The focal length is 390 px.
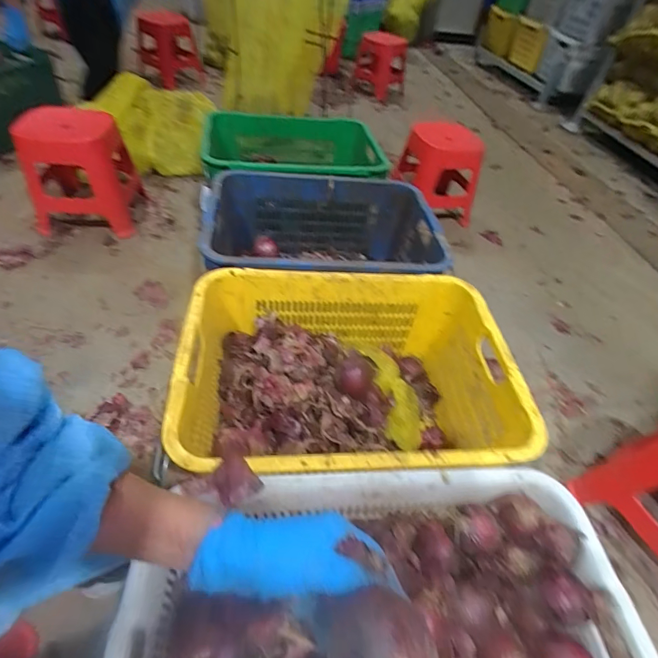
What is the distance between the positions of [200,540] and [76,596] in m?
0.588

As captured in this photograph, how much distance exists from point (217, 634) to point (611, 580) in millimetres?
531

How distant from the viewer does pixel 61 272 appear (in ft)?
3.880

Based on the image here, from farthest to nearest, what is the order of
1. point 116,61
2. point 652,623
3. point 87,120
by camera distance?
point 116,61
point 87,120
point 652,623

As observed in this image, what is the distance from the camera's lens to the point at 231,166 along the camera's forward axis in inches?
45.11

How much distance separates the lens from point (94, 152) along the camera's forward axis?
1.174 metres

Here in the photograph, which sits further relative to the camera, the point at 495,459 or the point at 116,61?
the point at 116,61

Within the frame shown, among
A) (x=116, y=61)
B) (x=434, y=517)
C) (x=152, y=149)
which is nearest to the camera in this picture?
(x=434, y=517)

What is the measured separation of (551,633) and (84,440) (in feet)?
2.015

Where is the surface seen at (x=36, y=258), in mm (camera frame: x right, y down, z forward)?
(-901, -217, 1188)

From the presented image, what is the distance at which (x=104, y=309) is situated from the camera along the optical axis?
1.112m

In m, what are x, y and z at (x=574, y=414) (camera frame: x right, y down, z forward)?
(0.659, 0.230, 1.035)

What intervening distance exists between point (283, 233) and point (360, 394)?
26.10 inches

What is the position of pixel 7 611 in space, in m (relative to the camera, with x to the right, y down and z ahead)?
(-0.288, 0.253, 0.346)

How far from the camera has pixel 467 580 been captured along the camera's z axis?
60.5 centimetres

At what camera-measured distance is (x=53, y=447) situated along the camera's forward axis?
306mm

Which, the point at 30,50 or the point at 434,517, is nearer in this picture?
the point at 434,517

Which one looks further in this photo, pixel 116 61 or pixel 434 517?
pixel 116 61

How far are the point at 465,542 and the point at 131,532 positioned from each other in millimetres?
483

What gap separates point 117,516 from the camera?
298mm

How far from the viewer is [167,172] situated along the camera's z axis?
1592 mm

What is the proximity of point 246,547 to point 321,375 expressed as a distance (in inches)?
22.29

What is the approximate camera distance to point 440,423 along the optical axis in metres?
0.962
